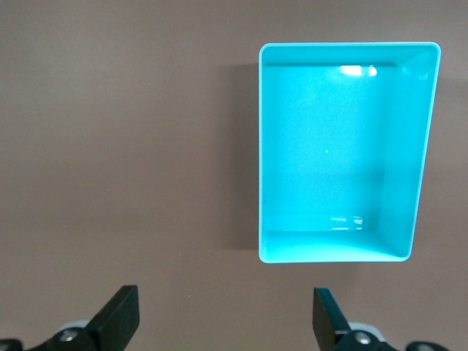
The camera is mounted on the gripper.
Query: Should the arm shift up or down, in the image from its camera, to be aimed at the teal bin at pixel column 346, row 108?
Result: up
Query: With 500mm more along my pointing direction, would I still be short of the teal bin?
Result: no
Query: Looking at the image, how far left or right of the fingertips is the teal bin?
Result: 184mm right
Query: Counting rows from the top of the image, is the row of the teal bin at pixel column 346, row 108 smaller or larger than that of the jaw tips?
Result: smaller
